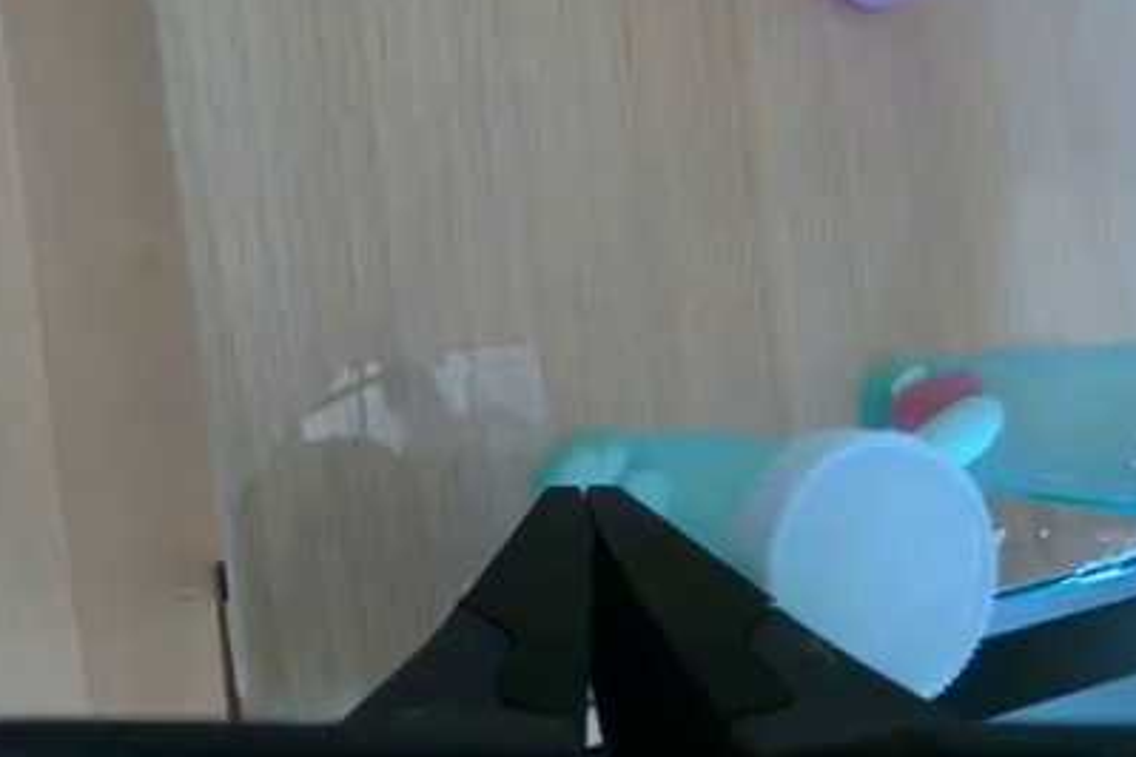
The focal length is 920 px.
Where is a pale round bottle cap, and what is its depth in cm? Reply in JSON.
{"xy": [864, 536], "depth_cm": 9.1}
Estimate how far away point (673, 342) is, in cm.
15.2
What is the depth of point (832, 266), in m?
0.162
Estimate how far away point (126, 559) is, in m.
0.261
